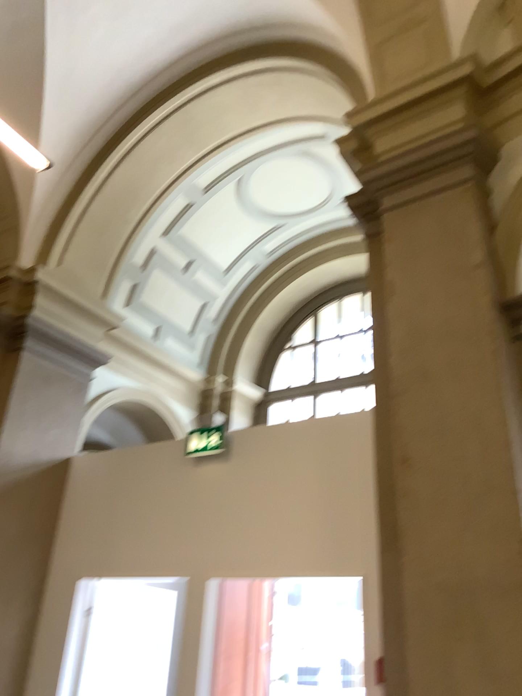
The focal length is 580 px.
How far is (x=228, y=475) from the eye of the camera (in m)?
4.54

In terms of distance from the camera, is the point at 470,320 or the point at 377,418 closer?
the point at 470,320

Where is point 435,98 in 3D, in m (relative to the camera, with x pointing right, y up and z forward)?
(1.08, 1.55, 3.60)

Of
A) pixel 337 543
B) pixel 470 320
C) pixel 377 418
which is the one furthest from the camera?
pixel 337 543

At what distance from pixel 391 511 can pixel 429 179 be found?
188 centimetres

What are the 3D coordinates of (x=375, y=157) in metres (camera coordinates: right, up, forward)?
(0.71, 1.18, 3.64)

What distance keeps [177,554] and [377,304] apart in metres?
2.54

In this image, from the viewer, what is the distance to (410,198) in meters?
3.40

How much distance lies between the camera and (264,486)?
4320mm

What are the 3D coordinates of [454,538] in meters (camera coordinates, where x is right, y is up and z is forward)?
(0.83, -0.83, 2.50)

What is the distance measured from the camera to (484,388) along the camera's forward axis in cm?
269

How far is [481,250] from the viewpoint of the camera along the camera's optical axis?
3029mm

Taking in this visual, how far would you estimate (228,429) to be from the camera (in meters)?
4.75

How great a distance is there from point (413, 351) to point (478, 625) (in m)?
1.30

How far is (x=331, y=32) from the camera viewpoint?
167 inches

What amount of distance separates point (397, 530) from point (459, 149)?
2133 millimetres

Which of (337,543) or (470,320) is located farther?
(337,543)

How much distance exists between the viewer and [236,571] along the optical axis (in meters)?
4.16

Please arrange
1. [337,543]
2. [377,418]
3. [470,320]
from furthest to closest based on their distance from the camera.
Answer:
[337,543] > [377,418] > [470,320]

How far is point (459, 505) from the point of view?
2.54 meters

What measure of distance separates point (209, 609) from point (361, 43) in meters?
4.20

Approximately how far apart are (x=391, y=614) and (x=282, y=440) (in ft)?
6.01
